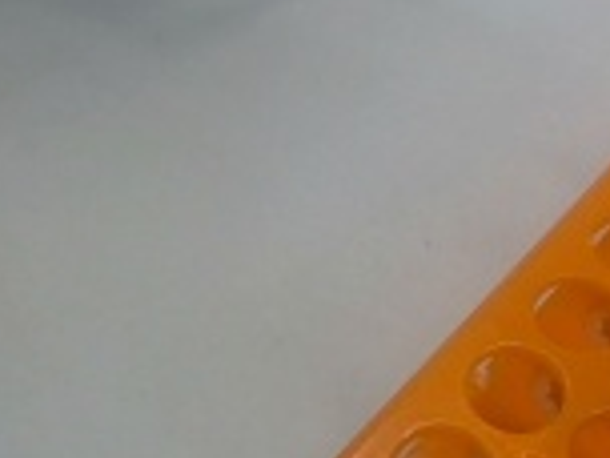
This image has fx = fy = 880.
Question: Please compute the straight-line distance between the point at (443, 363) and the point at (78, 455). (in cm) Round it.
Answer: Around 10 centimetres.

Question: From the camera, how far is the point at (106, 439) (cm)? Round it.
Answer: The depth is 23 centimetres.

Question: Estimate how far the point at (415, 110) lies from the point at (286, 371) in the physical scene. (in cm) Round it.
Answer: Roughly 11 centimetres.

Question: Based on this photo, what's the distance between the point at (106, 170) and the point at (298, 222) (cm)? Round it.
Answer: Straight line: 7 centimetres.

